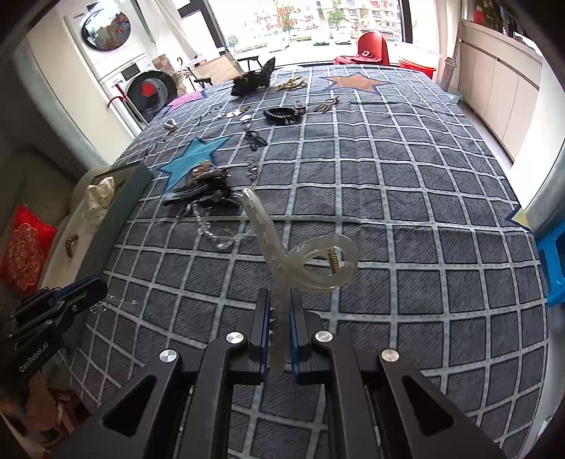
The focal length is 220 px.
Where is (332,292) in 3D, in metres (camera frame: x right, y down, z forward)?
(0.039, 0.035, 0.146)

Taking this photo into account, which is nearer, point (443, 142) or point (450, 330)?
point (450, 330)

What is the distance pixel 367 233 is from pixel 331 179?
0.068 metres

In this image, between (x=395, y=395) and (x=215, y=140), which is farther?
(x=215, y=140)

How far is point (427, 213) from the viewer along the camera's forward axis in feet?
0.510

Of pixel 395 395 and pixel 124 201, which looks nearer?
pixel 395 395

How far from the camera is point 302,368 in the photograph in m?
0.069

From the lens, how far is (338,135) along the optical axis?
23.1 centimetres

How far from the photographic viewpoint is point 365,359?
2.73 inches

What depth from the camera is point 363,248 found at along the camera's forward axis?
15.7 cm

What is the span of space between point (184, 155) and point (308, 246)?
28.2cm

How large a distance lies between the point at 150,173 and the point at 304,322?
0.320 m

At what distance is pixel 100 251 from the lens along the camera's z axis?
0.710 feet

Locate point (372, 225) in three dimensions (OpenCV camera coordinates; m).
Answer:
(0.078, -0.013, 0.164)

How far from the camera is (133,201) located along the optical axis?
10.40 inches

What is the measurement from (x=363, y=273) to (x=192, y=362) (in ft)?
0.409

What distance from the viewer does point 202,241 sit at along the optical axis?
0.198m

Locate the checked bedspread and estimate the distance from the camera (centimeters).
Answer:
(406, 198), 16.8 centimeters
